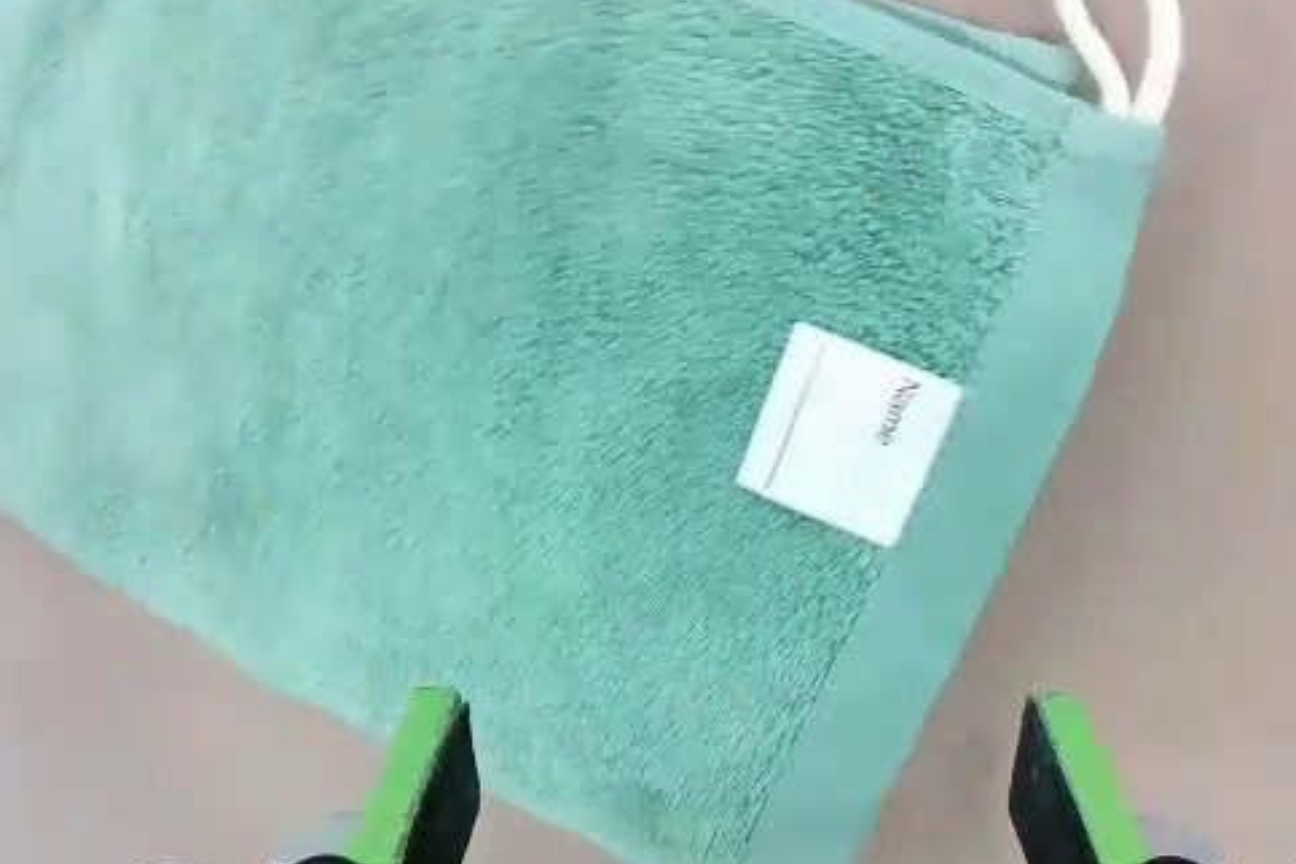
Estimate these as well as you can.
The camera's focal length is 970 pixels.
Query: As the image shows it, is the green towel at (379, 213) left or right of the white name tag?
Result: Left
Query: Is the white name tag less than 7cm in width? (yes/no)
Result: Yes
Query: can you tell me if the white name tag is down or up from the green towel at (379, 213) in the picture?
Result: Down
